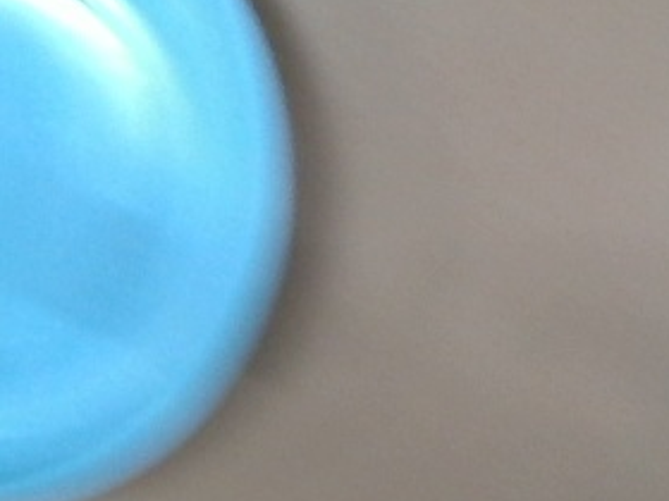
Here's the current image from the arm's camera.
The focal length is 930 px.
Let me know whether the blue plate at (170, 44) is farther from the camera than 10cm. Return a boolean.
true
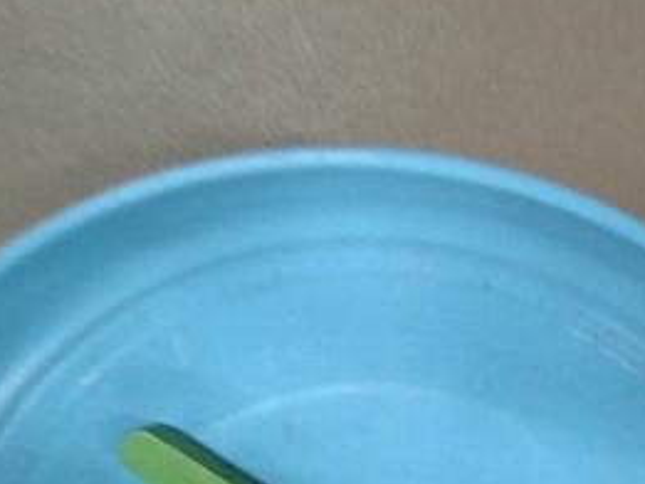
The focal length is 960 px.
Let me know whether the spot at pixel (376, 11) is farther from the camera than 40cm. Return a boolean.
false
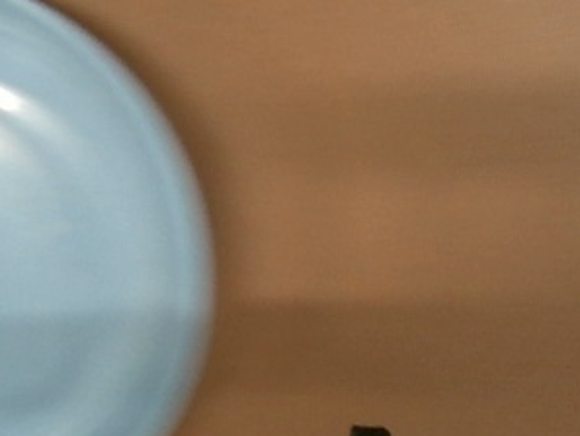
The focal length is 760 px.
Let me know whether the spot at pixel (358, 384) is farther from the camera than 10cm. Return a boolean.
true
